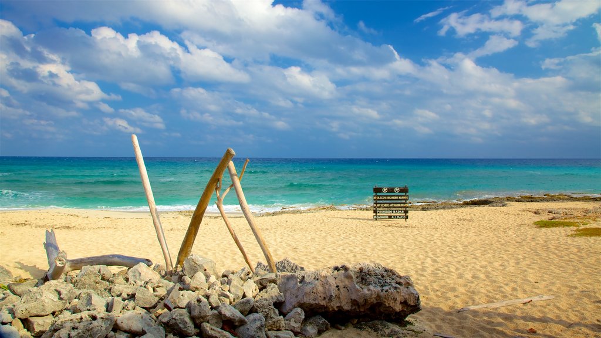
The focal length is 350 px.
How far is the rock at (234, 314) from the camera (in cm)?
386.7
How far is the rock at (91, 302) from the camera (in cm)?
400.4
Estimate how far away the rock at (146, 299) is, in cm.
427.7
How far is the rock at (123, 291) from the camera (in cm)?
448.0
